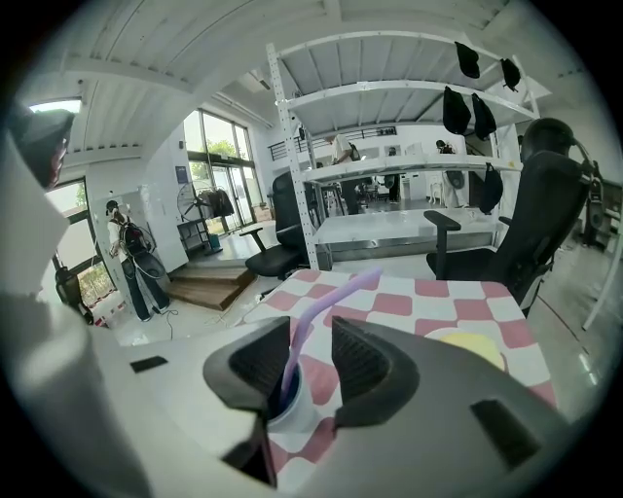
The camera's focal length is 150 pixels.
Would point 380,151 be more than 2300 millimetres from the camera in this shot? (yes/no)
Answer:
yes
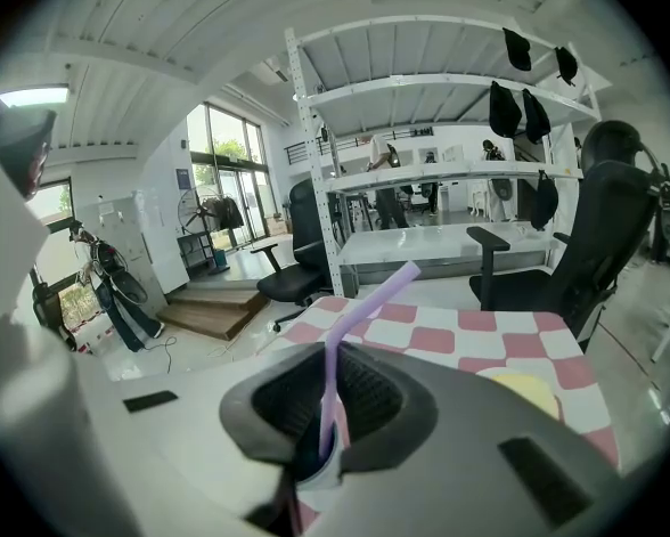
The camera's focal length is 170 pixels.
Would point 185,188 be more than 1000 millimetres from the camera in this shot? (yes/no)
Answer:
yes
